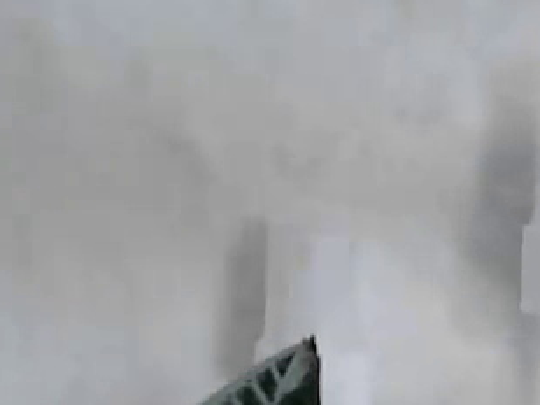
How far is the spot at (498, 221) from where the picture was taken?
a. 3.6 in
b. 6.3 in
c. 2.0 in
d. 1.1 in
b

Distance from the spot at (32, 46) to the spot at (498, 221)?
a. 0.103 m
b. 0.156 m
a

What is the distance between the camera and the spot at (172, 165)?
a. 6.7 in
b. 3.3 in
a

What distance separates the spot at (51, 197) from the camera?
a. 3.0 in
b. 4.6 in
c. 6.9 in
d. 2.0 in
c

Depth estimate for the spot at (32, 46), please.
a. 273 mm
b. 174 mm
b

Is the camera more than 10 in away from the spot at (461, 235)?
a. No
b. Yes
a

